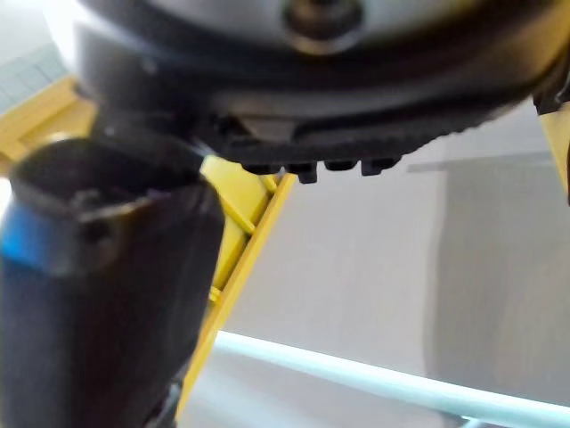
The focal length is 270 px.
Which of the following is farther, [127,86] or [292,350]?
[292,350]

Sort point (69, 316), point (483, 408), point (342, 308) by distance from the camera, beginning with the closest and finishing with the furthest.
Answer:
point (69, 316), point (483, 408), point (342, 308)

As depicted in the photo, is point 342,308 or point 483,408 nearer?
point 483,408

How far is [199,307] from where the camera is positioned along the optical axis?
63 millimetres

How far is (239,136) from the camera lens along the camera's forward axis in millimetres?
63

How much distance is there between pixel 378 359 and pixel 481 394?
0.720 ft

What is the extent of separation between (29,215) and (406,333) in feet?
2.631

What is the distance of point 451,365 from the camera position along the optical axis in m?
0.635

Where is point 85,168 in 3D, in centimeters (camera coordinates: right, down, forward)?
(-3.7, -0.9, 4.8)

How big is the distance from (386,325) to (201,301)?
770 mm

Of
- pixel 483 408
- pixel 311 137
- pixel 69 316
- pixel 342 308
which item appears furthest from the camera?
pixel 342 308

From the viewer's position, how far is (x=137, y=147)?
0.186 ft

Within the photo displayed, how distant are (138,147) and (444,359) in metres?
0.792

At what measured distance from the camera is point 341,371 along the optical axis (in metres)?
0.684

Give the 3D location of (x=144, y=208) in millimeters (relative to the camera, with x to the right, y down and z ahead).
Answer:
(-26, -2, 49)

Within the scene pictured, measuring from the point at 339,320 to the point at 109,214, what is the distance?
80.1cm

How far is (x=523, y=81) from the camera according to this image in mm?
49

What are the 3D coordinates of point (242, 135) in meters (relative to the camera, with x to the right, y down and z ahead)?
(-0.011, -0.019, 0.062)

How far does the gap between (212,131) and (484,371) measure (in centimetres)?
79.6

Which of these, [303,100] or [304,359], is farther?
[304,359]

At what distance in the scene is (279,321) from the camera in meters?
0.832

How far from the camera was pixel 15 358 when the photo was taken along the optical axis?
0.042m

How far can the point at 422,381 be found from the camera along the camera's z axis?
640 millimetres
